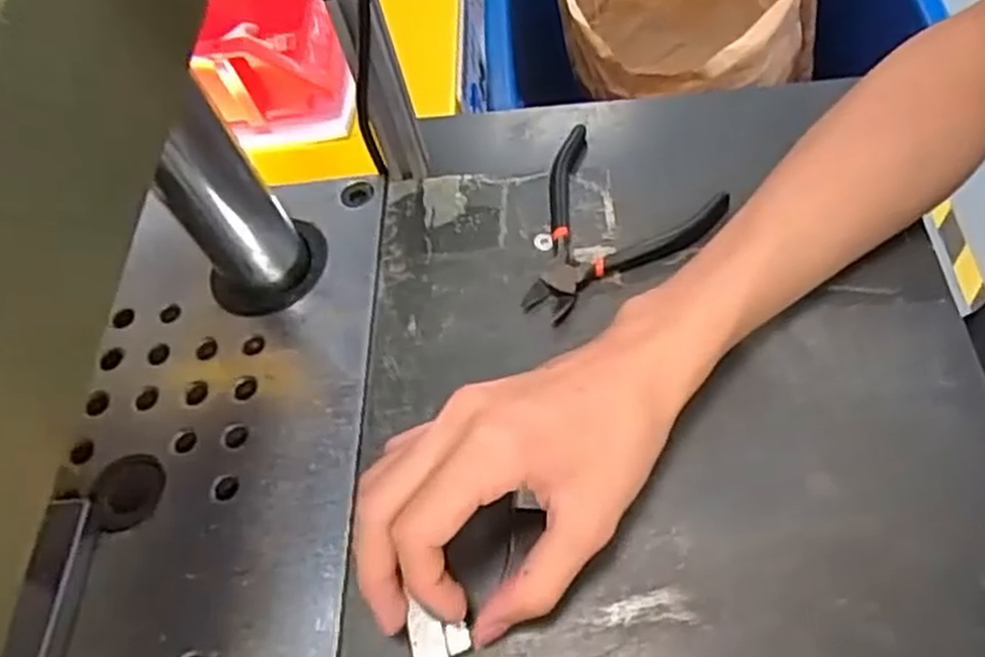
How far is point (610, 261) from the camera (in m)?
0.427
